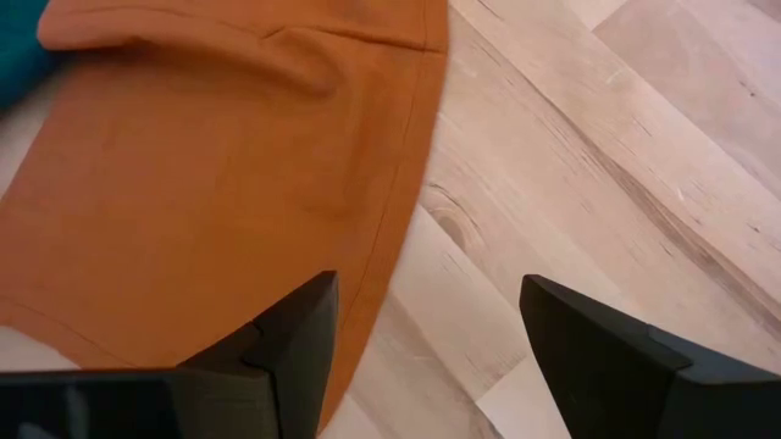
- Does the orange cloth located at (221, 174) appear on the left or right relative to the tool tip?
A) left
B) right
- A) left
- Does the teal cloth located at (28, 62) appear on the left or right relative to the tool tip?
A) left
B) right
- A) left
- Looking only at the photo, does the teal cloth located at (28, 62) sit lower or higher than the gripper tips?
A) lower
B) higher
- B) higher
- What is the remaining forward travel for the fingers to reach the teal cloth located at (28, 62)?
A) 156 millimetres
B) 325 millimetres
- A) 156 millimetres
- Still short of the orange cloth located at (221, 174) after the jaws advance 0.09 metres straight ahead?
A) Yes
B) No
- A) Yes
